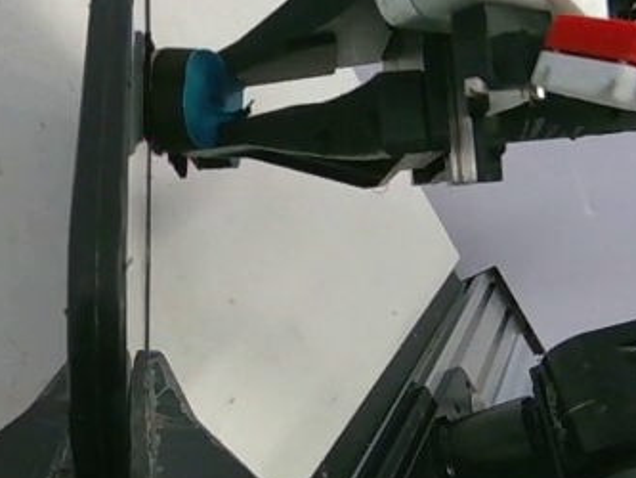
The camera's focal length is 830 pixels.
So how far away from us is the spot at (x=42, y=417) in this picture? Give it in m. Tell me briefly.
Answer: Measured from the camera, the spot at (x=42, y=417) is 0.102m away.
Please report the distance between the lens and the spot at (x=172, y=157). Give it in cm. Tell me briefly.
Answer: Along the camera's viewing axis, the spot at (x=172, y=157) is 31.1cm out.
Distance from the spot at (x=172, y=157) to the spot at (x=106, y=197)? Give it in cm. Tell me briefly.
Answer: The spot at (x=106, y=197) and the spot at (x=172, y=157) are 23.1cm apart.
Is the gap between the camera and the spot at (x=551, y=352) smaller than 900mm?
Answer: Yes.
